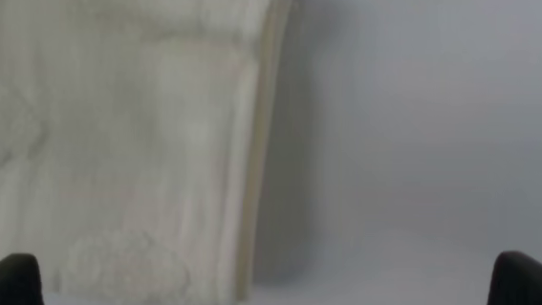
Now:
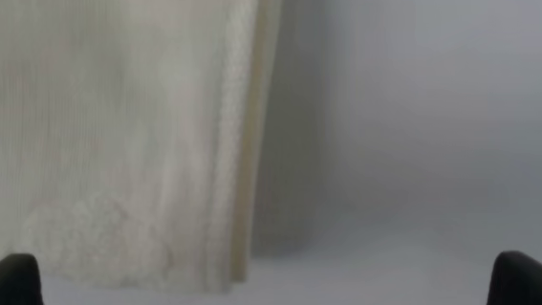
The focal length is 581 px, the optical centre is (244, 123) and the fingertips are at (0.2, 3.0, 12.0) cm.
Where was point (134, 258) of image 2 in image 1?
[158, 278]
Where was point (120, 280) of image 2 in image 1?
[146, 297]
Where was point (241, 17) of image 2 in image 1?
[245, 87]
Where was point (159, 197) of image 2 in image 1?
[179, 228]
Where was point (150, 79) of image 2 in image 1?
[174, 136]
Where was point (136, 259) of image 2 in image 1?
[159, 279]
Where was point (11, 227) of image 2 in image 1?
[60, 252]
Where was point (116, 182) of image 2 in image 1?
[145, 215]
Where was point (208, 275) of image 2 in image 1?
[219, 291]
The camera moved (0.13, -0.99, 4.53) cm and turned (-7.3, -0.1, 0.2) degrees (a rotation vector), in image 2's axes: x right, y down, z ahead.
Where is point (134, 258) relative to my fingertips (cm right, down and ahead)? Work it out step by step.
In image 1: (158, 278)
Lens distortion: small
With the camera's turn undone = (158, 278) rotated by (7.3, 0.1, -0.2) degrees = (162, 201)
Disparity in y = 201 − 258 = -57 px
Pixels from centre = 201 − 123 = 78 px
Depth = (focal length × move down − pixels from centre × move ahead) / disparity = (581 × (-0.99) − 78 × 4.53) / (-57) = (-575.19 − 353.34) / (-57) = -928.53 / (-57) = 16.3 cm
Right of the camera = (x − centre x) × depth / focal length = (134 − 244) × 16.3 / 581 = -3.1 cm
Down from the camera = (y − centre y) × depth / focal length = (258 − 123) × 16.3 / 581 = 3.8 cm
From the fingertips = (right, down, depth) − fingertips = (-3.1, 3.8, 16.3) − (0.2, 3.0, 12.0) = (-3.3, 0.8, 4.3) cm
Between the fingers? no
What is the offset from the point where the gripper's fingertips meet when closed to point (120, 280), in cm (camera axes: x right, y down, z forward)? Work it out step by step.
In image 1: (146, 297)
Lens distortion: small
With the camera's turn undone = (146, 297) rotated by (7.3, 0.1, -0.2) degrees = (150, 219)
Disparity in y = 219 − 280 = -61 px
Pixels from centre = 219 − 123 = 96 px
Depth = (focal length × move down − pixels from centre × move ahead) / disparity = (581 × (-0.99) − 96 × 4.53) / (-61) = (-575.19 − 434.88) / (-61) = -1010.07 / (-61) = 16.6 cm
Right of the camera = (x − centre x) × depth / focal length = (120 − 244) × 16.6 / 581 = -3.5 cm
Down from the camera = (y − centre y) × depth / focal length = (280 − 123) × 16.6 / 581 = 4.5 cm
From the fingertips = (right, down, depth) − fingertips = (-3.5, 4.5, 16.6) − (0.2, 3.0, 12.0) = (-3.7, 1.5, 4.6) cm
Between the fingers? no
